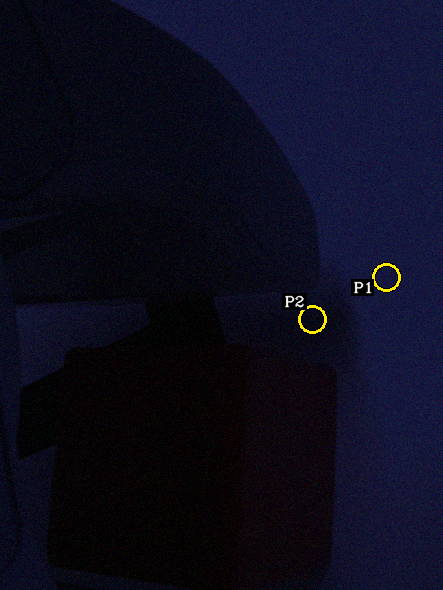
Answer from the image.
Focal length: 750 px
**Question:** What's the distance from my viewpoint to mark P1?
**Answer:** about 15.5 centimeters

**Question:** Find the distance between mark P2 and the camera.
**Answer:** about 16.2 centimeters

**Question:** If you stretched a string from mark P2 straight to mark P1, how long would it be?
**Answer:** about 1.9 centimeters

